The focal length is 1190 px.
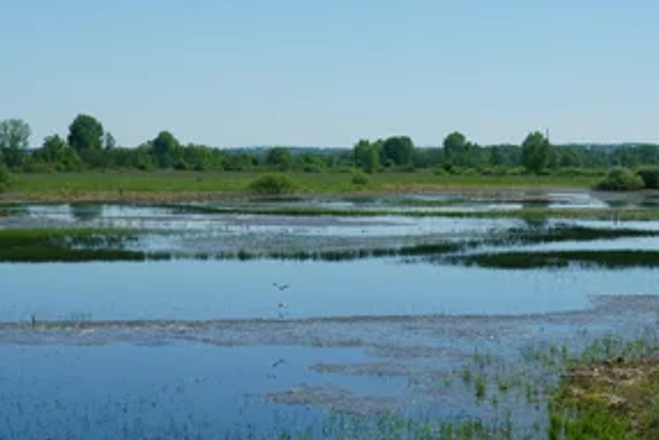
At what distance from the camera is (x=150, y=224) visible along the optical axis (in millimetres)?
72094

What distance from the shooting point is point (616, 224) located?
76232 millimetres

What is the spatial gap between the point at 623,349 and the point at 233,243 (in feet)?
105

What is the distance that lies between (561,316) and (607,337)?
173 inches

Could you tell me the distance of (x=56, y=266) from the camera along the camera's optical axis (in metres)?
47.5

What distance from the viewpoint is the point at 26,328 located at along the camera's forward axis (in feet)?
103

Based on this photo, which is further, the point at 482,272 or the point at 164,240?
the point at 164,240

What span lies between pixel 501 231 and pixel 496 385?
44.9m

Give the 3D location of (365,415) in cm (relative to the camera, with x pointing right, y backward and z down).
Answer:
(64, -2189, 356)

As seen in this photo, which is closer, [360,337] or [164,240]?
[360,337]

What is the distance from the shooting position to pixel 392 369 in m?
26.8

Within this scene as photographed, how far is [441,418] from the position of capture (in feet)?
71.5

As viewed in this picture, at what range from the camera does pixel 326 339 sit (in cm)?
3086

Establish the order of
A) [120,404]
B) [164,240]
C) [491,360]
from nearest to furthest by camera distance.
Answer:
[120,404], [491,360], [164,240]

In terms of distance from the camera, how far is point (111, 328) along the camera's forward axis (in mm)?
31954

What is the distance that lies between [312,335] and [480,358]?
5.13 metres

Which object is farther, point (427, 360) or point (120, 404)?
point (427, 360)

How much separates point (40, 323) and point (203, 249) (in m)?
22.6

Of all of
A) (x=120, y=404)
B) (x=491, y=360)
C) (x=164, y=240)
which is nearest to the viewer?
(x=120, y=404)

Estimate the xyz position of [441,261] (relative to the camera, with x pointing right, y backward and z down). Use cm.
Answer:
(469, -5134, 176)

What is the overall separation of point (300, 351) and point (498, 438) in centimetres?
984

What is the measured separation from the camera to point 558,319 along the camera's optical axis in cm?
3510

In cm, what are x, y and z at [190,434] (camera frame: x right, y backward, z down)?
(-237, -2018, 365)
